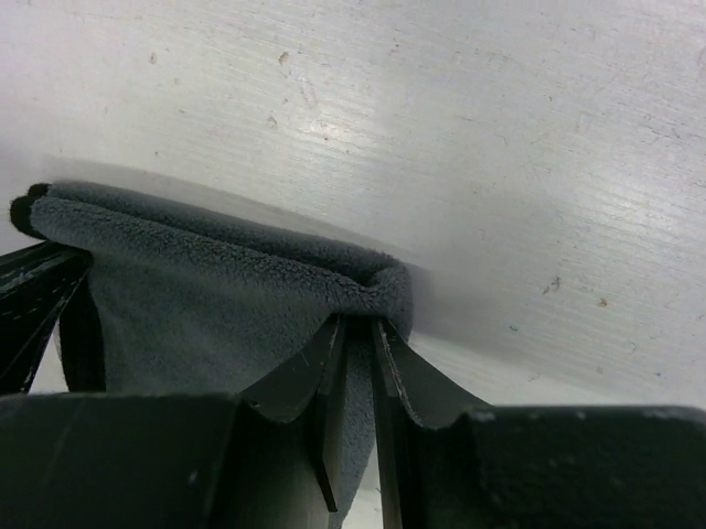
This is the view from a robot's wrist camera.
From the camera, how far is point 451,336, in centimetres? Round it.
15 cm.
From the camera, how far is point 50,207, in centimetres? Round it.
15 cm.
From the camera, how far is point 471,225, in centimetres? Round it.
13 cm.
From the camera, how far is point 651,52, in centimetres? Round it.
9 cm.
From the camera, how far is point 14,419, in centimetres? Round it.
3 cm.
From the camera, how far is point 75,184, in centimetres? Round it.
17 cm.
